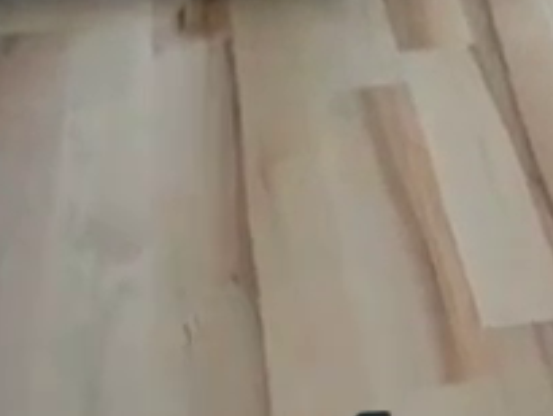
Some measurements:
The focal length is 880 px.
What's the camera's distance to the surface at (198, 217), in mm?
=> 433 millimeters
The surface at (76, 120) vs the surface at (279, 266), which is nearer the lens?
=> the surface at (279, 266)
I want to know how far the surface at (114, 82) is from the camera. (in mm)
=> 518 millimeters
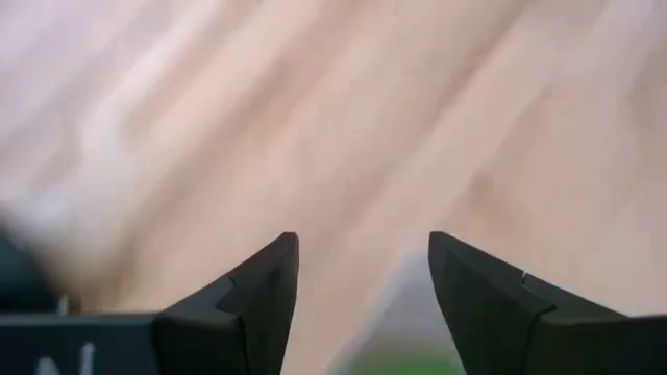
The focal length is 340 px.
What's the camera's distance to the surface at (105, 75), in mm?
=> 307 millimeters
The surface at (231, 165) vs the surface at (270, 326), which is nearer the lens?
=> the surface at (270, 326)
I want to know how far the surface at (165, 357) is from the camera. (in mm)
=> 37 millimeters
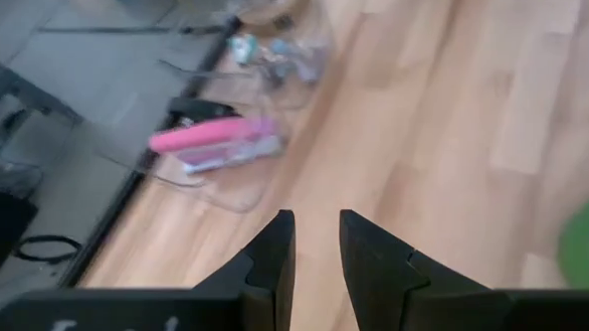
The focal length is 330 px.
What's the camera's distance to the surface at (63, 157), in mm?
=> 2463 millimeters
The surface at (107, 33) vs the surface at (36, 189), which is nearer the lens?
=> the surface at (36, 189)
I want to know how far the surface at (474, 155) is from the camera. (in mm)
=> 358 millimeters
